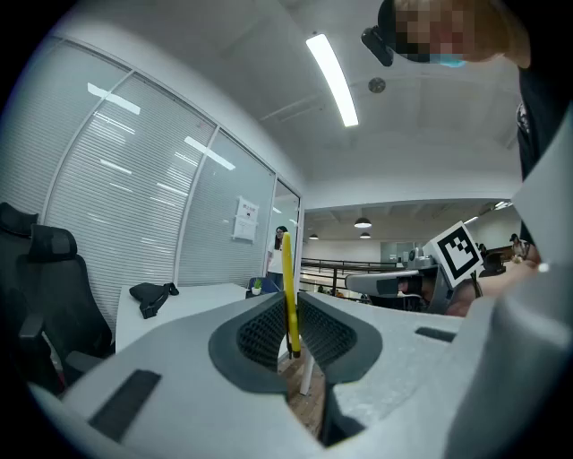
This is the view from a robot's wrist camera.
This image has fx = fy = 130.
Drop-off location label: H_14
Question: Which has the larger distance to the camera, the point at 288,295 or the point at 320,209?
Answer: point at 320,209

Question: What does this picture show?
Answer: It shows a gripper holding a thin yellow object in an office with white tables, a glass partition and a person close by.

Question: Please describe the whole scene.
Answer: A gripper with dark, ridged fingers holds a thin yellow object in the middle of a wide, rounded view of an office. White tables and a black chair stand near a glass partition with blinds on the left, and a person leans in at the upper right. Behind them is an open area with hanging lamps and a railing.

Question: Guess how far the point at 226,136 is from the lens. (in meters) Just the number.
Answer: 1.28

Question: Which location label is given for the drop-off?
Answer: H_14

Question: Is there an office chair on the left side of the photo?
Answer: Yes, a black one.

